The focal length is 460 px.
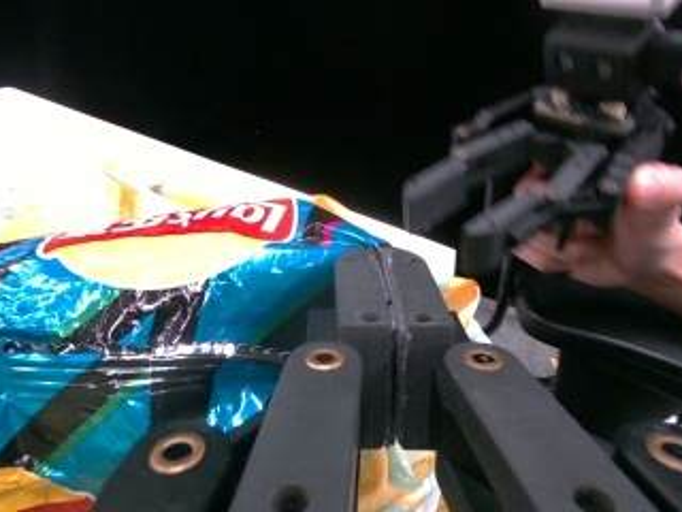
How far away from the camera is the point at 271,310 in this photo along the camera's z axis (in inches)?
5.11

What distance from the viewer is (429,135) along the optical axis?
3.713 ft

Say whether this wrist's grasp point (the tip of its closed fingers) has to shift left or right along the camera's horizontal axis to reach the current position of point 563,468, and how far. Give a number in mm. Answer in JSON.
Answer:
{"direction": "right", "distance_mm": 18}

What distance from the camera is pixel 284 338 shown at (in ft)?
0.433

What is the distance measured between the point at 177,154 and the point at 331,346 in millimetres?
438

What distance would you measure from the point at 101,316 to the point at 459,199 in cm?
17.5

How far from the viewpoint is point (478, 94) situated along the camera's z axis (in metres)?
1.060

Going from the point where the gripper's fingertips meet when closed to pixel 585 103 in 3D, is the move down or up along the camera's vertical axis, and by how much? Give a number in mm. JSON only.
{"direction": "up", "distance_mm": 88}

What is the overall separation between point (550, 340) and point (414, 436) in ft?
0.957

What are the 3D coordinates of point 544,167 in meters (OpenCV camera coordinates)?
(0.112, -0.049, 0.256)

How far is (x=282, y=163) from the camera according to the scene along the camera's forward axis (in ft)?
4.151

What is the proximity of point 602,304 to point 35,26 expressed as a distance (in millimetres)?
1473

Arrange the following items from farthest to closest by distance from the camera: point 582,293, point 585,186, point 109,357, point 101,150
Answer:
point 101,150, point 582,293, point 585,186, point 109,357

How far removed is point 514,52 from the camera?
1003 mm

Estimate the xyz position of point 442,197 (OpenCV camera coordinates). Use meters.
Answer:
(0.050, -0.029, 0.230)

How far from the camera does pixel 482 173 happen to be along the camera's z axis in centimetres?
24.7

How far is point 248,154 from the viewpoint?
4.188 feet

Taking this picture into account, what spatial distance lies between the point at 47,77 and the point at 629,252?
59.65 inches

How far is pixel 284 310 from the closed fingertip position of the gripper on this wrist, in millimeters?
30

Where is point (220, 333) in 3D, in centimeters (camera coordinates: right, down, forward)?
(-3.4, 2.2, 12.8)

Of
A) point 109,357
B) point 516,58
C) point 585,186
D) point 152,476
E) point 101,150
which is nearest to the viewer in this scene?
point 152,476

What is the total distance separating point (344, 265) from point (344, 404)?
2.09 inches

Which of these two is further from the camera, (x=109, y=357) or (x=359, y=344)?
(x=109, y=357)

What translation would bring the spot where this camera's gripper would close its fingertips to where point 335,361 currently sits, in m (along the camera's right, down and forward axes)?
(-0.008, 0.009, -0.041)

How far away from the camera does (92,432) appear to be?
0.115 m

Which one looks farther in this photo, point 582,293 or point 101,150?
point 101,150

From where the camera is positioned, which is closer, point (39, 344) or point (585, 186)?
point (39, 344)
